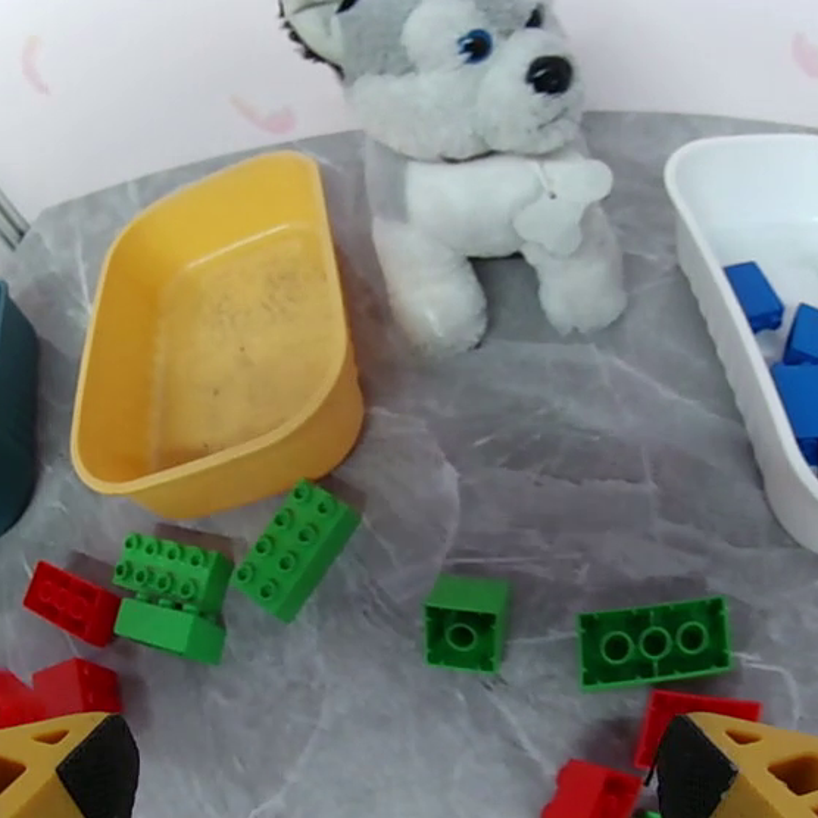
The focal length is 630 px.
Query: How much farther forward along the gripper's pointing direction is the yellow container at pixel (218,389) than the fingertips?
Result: 11.6 inches
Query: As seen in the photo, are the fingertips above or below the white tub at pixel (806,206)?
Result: Below
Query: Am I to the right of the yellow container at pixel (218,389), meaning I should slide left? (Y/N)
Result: Y
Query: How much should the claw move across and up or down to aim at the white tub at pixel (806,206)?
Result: Right: 10.5 inches / up: 3.3 inches
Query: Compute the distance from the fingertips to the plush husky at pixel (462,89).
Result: 8.6 inches
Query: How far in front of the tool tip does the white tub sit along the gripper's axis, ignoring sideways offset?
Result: 11.2 inches
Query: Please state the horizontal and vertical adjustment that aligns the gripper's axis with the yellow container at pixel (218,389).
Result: Left: 4.3 inches / down: 2.1 inches
